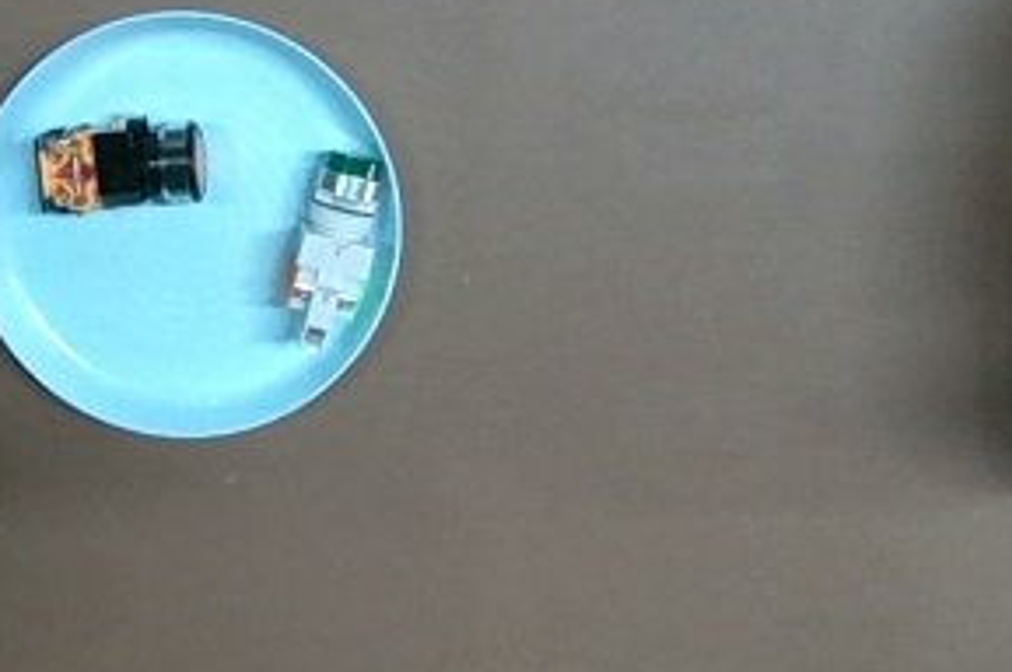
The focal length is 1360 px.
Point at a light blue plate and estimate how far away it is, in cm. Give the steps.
Position in the image: (148, 316)
Endpoints: (183, 12), (183, 435)
Size in pixels = 435 − 12 = 423 px
True size ≈ 18.2 cm
Distance = focal length × true size ÷ size in pixels = 1360 × 18.2 ÷ 423 = 58.5 cm
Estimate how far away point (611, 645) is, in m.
0.629
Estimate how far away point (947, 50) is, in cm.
57.9
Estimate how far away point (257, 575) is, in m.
0.620
